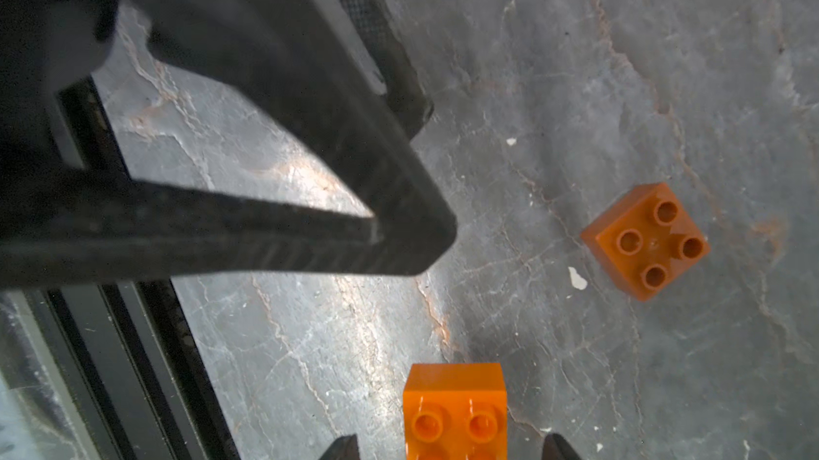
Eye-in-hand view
Q: Looking at the image, is the orange oblong studded plastic brick at pixel [645, 239] situated on the gripper's left or right?
A: right
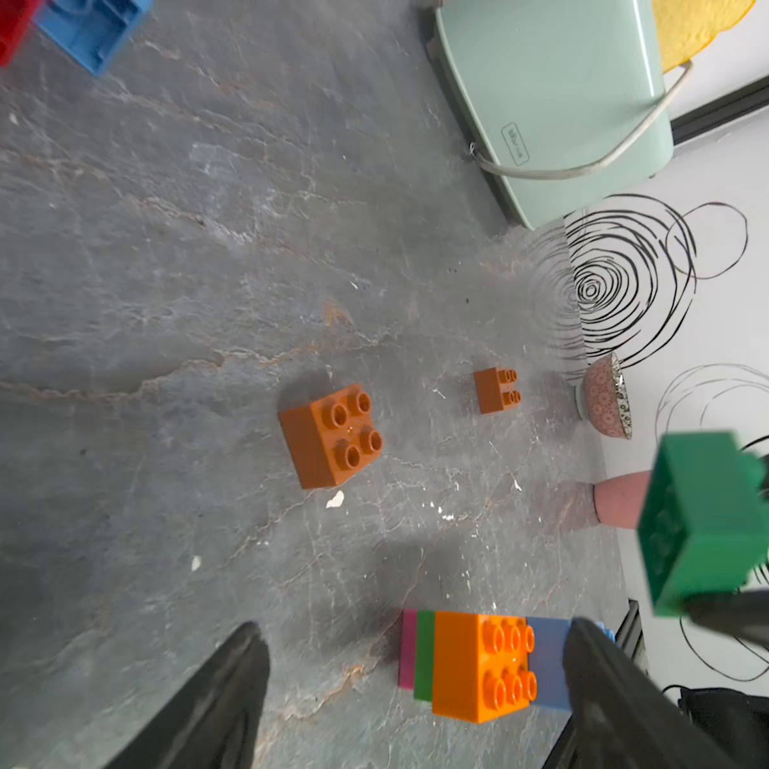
Q: Looking at the image, is the green brick at pixel [710, 527] situated on the gripper's left or right?
A: right
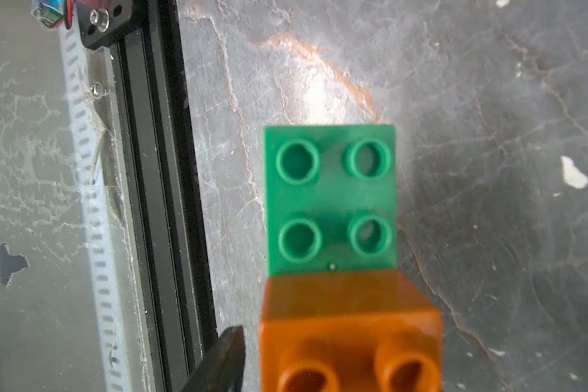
Q: Looking at the image, is the small orange lego brick at pixel [380, 350] situated on the gripper's left or right?
A: right
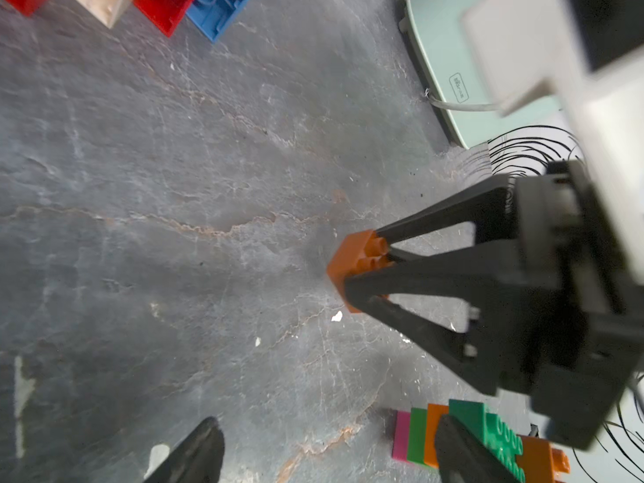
Q: Looking at the image, is the green brick at pixel [419, 413] situated on the gripper's left or right?
A: right
